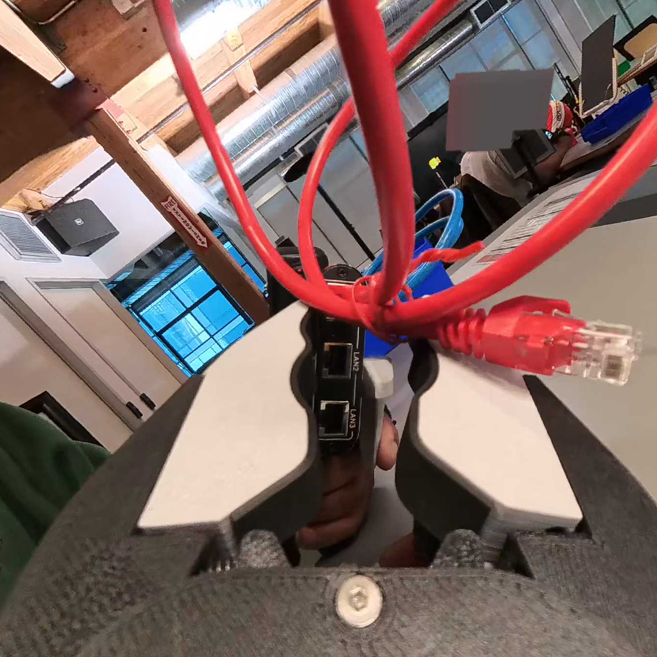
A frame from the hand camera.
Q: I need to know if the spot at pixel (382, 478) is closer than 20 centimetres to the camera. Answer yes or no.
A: no
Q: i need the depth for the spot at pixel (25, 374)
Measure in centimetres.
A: 273.1 centimetres
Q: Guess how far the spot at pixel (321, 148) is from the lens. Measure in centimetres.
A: 14.6 centimetres
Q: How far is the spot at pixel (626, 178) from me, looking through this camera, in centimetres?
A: 6.3 centimetres
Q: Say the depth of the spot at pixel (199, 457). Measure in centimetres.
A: 7.6 centimetres
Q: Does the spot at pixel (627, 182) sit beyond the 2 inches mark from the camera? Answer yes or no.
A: yes
